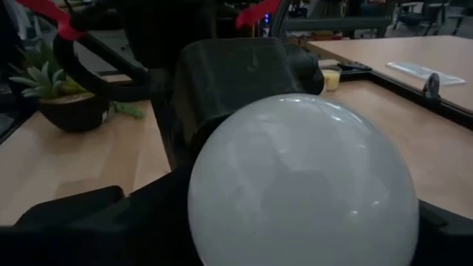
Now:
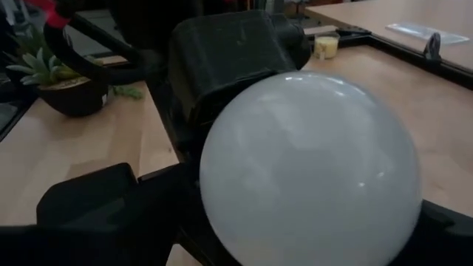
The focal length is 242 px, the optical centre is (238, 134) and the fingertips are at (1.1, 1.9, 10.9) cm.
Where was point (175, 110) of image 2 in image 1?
[176, 133]
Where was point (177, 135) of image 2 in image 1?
[175, 158]
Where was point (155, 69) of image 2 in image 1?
[161, 88]
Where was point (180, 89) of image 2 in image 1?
[184, 111]
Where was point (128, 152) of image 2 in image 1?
[122, 174]
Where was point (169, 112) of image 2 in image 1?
[170, 134]
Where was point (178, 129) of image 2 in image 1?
[177, 153]
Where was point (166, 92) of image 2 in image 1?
[169, 113]
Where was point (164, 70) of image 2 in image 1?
[169, 91]
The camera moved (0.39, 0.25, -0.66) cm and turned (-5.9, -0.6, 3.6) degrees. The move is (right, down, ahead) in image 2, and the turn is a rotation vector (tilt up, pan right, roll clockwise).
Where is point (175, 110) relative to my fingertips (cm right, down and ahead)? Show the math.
Match in image 1: (176, 133)
Lens distortion: small
Corrected for the turn = (176, 133) rotated by (5.9, 0.6, -3.6) degrees = (178, 112)
Shift in x = 178 - 175 = 3 px, too small to triangulate
Depth by eye ~ 13.7 cm
Right of the camera = (x - centre x) * depth / focal length = (175 - 238) * 13.7 / 242 = -3.6 cm
Down from the camera = (y - centre y) * depth / focal length = (110 - 134) * 13.7 / 242 = -1.4 cm
Offset = (right, down, depth) - fingertips = (-3.6, -1.4, 13.7) - (1.1, 1.9, 10.9) = (-4.7, -3.3, 2.8) cm
Between the fingers? no
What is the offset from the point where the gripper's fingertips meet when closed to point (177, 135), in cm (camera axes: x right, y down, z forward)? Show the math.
Match in image 1: (175, 158)
Lens distortion: small
Corrected for the turn = (175, 158) rotated by (5.9, 0.6, -3.6) degrees = (179, 137)
Shift in x = 179 - 177 = 2 px, too small to triangulate
Depth by eye ~ 13.1 cm
Right of the camera = (x - centre x) * depth / focal length = (177 - 238) * 13.1 / 242 = -3.3 cm
Down from the camera = (y - centre y) * depth / focal length = (135 - 134) * 13.1 / 242 = 0.1 cm
Offset = (right, down, depth) - fingertips = (-3.3, 0.1, 13.1) - (1.1, 1.9, 10.9) = (-4.4, -1.8, 2.2) cm
Between the fingers? no
